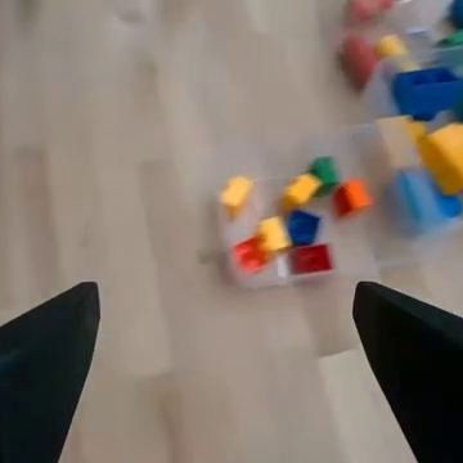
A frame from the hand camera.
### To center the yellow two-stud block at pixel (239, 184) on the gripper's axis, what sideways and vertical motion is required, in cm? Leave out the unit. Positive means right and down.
[3.7, 5.0]

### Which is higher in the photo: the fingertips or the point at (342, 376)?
The fingertips.

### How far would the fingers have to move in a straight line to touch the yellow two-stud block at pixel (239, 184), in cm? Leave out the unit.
33.2

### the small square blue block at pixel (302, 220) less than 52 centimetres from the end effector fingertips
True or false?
True.

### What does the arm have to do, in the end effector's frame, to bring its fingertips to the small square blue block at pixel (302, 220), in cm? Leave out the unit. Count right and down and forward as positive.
[10.1, 8.5, 31.2]

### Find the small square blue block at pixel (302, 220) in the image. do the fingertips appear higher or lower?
Lower.

